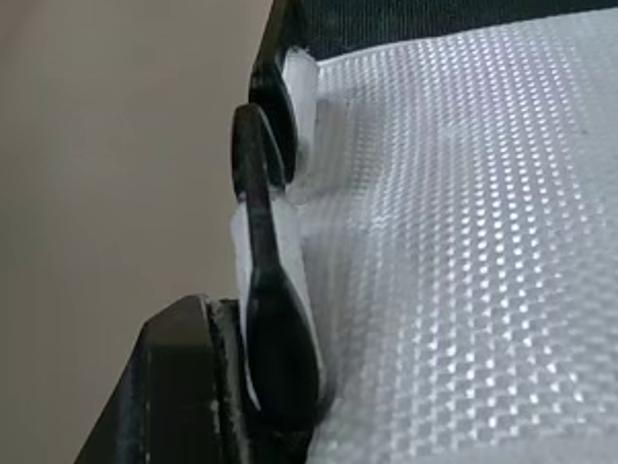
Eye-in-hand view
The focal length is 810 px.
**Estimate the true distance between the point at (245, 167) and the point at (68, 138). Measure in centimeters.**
9.7

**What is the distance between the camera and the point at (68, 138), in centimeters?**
16.5

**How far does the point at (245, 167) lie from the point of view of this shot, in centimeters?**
8.0

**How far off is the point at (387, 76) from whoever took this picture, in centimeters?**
10.5

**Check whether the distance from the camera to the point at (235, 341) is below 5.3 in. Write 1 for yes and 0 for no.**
1

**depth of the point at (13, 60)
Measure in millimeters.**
189

